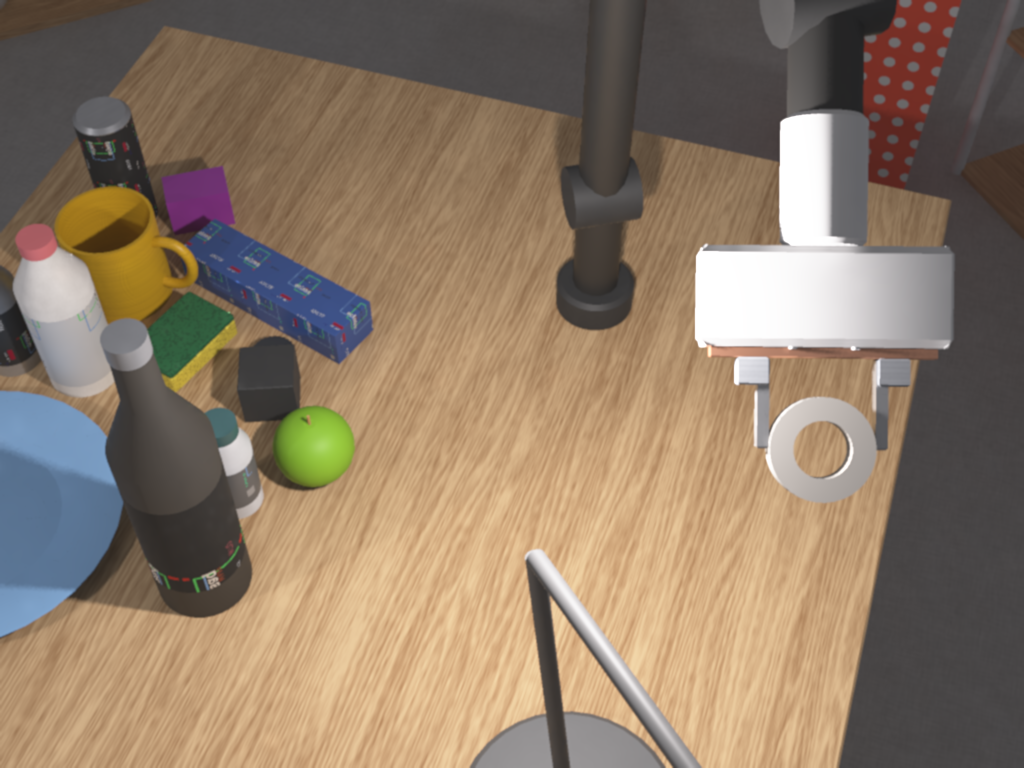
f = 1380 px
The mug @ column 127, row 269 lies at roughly 1.24 m from the camera.
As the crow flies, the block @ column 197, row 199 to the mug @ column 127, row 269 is 0.13 m.
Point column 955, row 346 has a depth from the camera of 2.10 m.
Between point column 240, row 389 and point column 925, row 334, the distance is 0.63 m.
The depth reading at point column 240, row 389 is 1.18 m.
